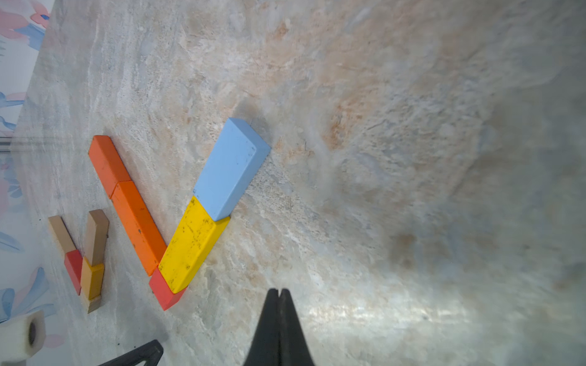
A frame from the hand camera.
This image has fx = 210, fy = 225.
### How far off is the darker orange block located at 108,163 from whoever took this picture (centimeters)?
~20.4 centimeters

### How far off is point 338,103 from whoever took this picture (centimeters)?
~10.9 centimeters

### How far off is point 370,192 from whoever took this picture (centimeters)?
~10.8 centimeters

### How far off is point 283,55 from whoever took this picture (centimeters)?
~11.9 centimeters

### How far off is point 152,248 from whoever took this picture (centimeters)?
~18.7 centimeters

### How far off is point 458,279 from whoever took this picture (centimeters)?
~9.7 centimeters

